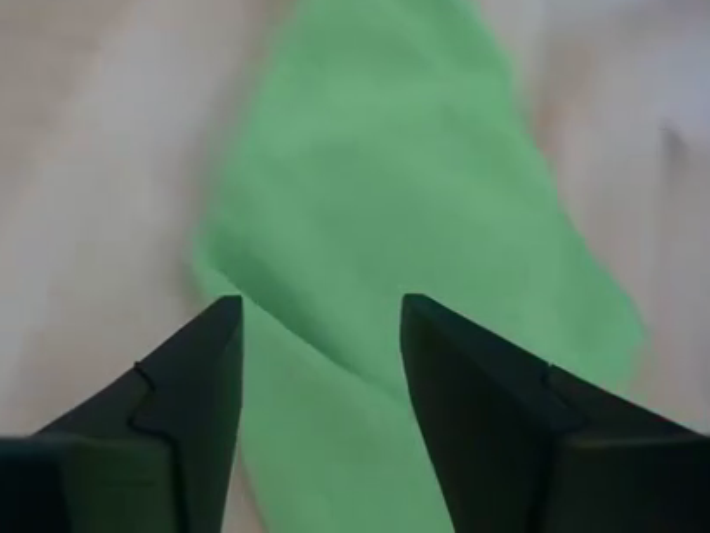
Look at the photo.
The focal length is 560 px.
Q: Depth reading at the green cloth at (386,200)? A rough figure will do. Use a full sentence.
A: From the lens, the green cloth is about 24 centimeters away.
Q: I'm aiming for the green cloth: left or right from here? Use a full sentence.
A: To grasp the green cloth, the jaws have to slide right.
